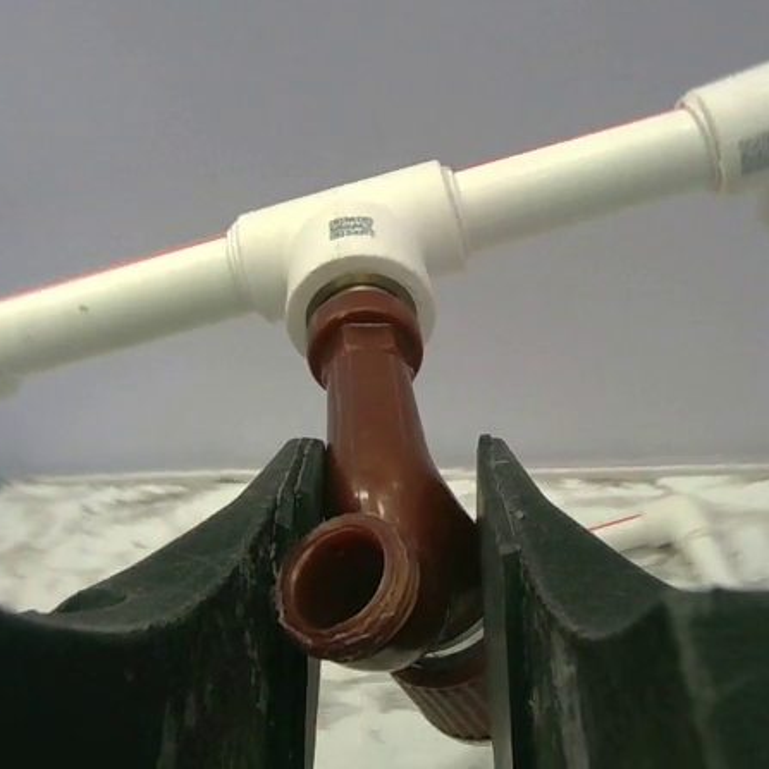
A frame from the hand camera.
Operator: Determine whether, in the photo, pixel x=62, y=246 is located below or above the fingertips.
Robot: above
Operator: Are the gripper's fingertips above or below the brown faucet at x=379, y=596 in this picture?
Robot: above
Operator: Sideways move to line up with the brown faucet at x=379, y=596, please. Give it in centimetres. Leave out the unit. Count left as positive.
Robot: 0.2
